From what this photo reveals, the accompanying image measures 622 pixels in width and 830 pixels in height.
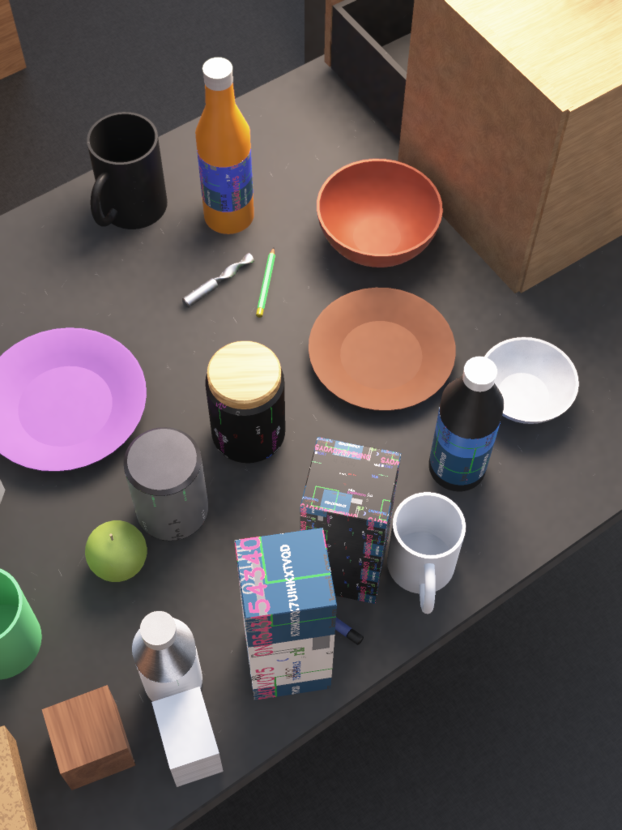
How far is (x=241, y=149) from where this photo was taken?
1.293 metres

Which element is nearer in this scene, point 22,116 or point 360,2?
point 360,2

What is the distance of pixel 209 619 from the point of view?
45.62 inches

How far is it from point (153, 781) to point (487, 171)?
0.715 meters

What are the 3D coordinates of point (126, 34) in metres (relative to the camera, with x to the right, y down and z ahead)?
(-0.436, -0.900, 2.798)

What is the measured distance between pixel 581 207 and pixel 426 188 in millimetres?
189

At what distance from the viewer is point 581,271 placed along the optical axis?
137.9cm

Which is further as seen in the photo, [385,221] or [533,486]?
[385,221]

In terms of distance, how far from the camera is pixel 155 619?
3.271 ft

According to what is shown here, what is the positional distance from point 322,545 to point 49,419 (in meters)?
0.430

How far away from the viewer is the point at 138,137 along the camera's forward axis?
1.378 m

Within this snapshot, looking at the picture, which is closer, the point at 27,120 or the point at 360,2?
the point at 360,2

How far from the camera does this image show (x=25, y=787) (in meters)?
1.065

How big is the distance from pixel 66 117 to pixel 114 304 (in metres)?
1.455

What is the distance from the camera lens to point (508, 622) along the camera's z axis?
6.770ft

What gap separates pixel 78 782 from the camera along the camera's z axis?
1.064m

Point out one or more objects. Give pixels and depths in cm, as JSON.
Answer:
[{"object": "block", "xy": [187, 737], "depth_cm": 103.6}, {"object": "bottle", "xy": [166, 656], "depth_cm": 100.7}]

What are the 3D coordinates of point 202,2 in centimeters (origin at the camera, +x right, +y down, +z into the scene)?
(-26.3, -99.7, 285.7)
